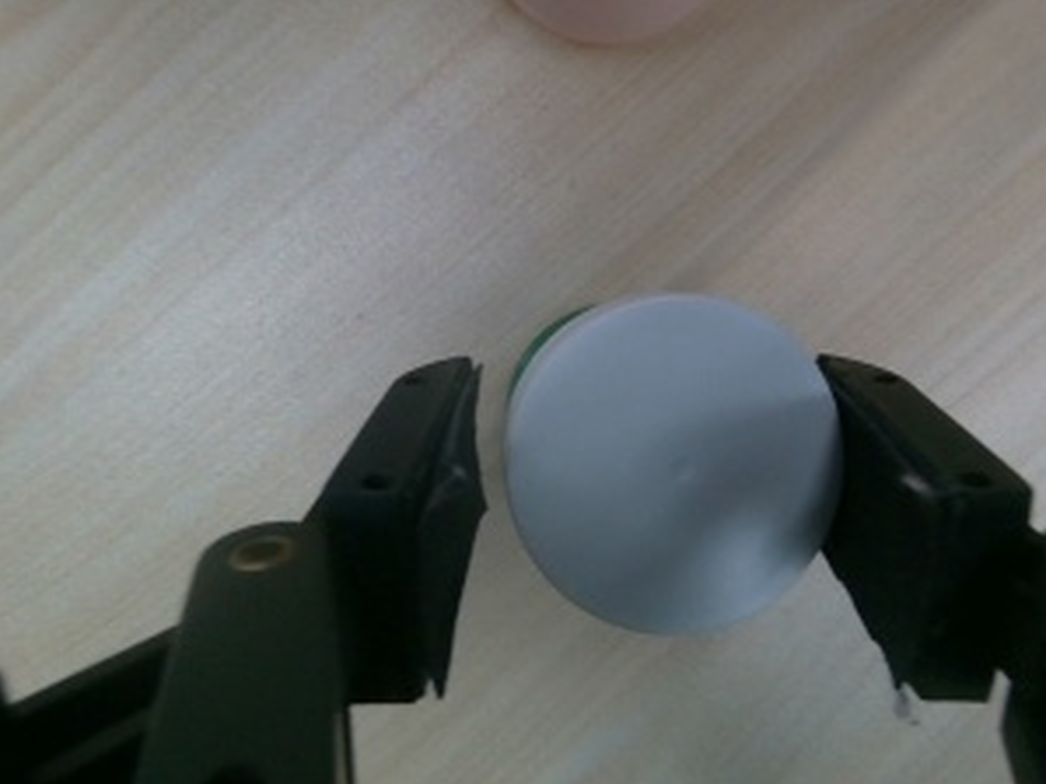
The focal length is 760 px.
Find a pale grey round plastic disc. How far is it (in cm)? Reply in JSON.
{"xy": [669, 442], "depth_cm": 8.8}
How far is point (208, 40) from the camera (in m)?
0.13
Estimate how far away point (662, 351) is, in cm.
8.8
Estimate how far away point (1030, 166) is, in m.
0.15
